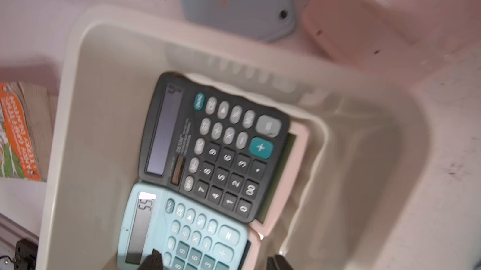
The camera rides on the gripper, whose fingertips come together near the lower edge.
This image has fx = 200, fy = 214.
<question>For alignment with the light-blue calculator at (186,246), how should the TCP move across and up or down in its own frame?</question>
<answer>Left 4.0 cm / down 11.8 cm</answer>
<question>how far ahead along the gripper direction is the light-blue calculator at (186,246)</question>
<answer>Roughly 11.0 cm</answer>
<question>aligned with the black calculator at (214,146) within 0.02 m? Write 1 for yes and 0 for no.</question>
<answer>1</answer>
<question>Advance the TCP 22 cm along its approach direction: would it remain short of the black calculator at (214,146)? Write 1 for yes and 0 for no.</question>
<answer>0</answer>
